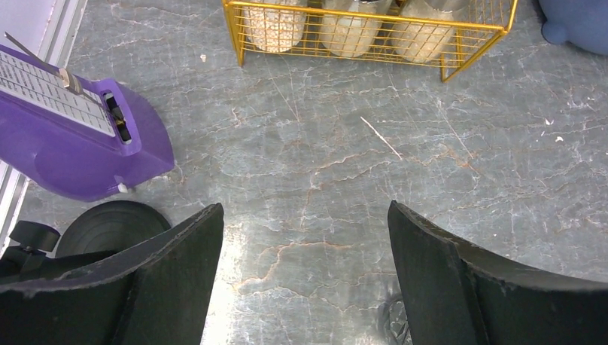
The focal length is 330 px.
* **the spot at (103, 308) depth from viewpoint (centimeters):** 6.2
* **range to the spot at (199, 337) (centimeters):** 11.7
* **camera depth of the spot at (408, 227) (centimeters):** 11.9
* **the spot at (577, 270) distance to camera (centimeters):** 36.9
* **camera-to-spot at (289, 293) distance (centimeters):** 34.3
